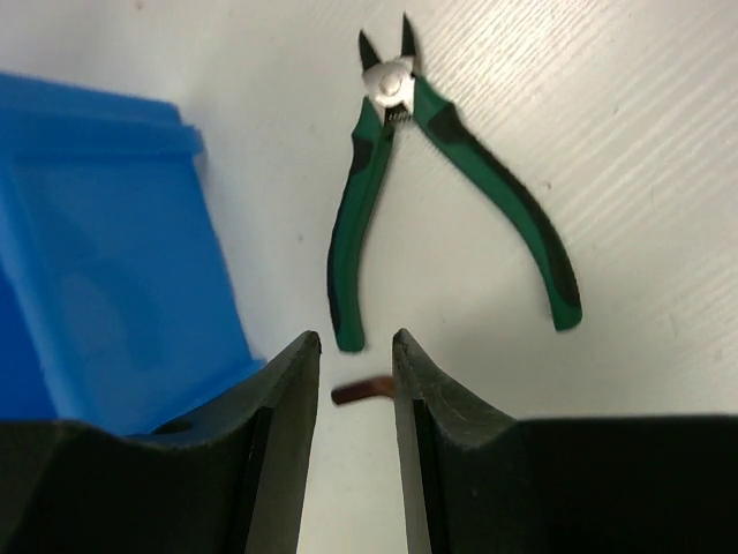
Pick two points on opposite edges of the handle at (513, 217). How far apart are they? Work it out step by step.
Physical span ≈ 12.3 cm
Endpoints: (419, 76), (581, 317)
Span in pixels = sqrt((581 - 419)^2 + (317 - 76)^2) = 290 px
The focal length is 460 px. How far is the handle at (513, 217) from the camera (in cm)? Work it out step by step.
Distance = focal length * physical span / span in pixels = 460 * 12.3 / 290 = 19.5 cm
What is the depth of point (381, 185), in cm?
21.9
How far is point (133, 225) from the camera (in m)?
0.209
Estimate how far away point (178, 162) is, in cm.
24.4
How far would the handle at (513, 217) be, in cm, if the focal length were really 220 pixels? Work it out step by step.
Distance = focal length * physical span / span in pixels = 220 * 12.3 / 290 = 9.3 cm
